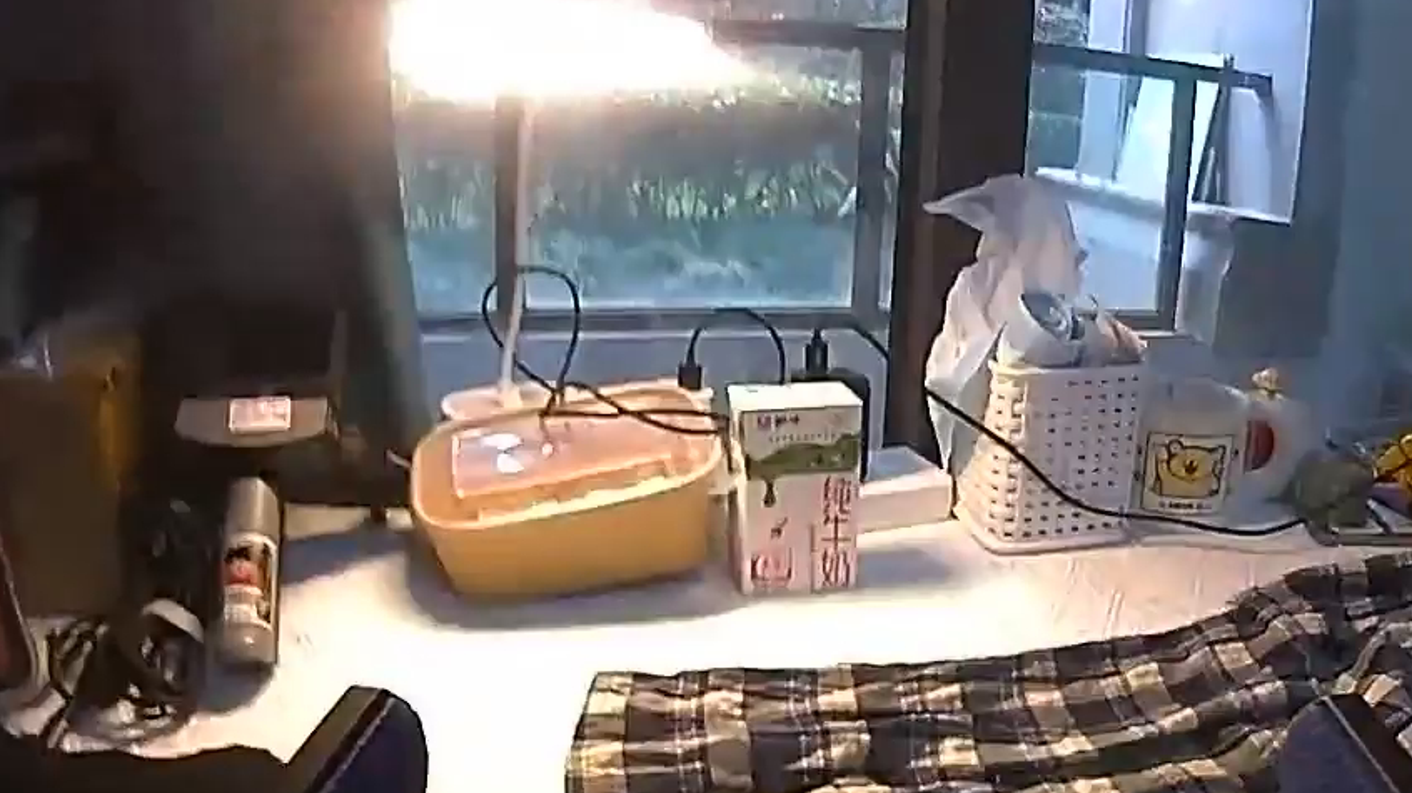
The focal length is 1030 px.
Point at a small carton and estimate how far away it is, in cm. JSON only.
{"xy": [795, 431], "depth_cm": 51.4}
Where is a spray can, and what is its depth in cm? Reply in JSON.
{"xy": [247, 568], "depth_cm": 39.0}
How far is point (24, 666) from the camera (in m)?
0.319
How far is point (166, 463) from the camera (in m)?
0.429
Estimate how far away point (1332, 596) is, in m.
0.470
